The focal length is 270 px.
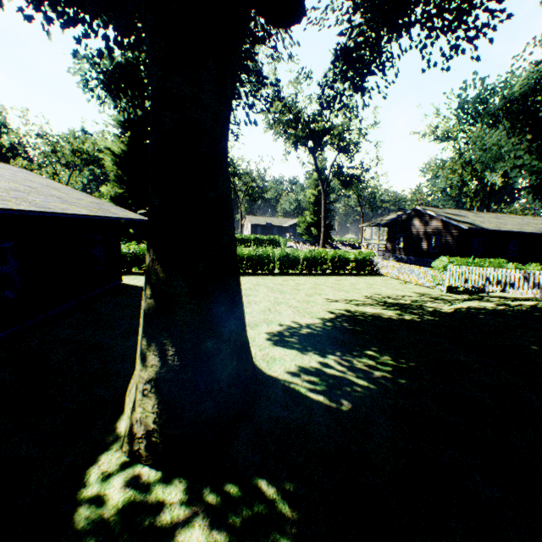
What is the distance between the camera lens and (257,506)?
3.42 m

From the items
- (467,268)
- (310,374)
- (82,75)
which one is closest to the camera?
(310,374)

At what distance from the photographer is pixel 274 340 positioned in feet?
28.0

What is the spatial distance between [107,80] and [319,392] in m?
12.7

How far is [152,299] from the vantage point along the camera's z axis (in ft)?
14.8

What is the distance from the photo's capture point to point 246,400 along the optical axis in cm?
501

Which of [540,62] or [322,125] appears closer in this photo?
[540,62]

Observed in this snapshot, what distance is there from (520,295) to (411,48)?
39.9ft

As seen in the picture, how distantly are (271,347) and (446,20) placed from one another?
13362 mm

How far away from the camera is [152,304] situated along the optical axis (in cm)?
452

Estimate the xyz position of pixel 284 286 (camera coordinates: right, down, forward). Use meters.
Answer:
(0.80, 0.95, 16.48)

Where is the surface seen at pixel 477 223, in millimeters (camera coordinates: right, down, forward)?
(20082, -4577, 26391)

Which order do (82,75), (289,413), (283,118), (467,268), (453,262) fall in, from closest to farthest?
(289,413), (82,75), (467,268), (453,262), (283,118)

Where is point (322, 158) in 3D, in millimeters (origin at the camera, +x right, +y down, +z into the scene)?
(8915, -19526, 47156)

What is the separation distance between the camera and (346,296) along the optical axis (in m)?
14.8

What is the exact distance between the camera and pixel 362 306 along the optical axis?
1291 centimetres

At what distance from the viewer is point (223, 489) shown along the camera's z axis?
3619 mm

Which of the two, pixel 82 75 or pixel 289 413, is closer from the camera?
pixel 289 413

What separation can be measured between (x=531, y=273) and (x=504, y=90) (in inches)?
682

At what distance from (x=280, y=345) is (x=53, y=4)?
1006 cm

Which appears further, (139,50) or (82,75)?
(139,50)

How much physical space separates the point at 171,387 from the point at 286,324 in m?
6.29

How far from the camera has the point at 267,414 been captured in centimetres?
511
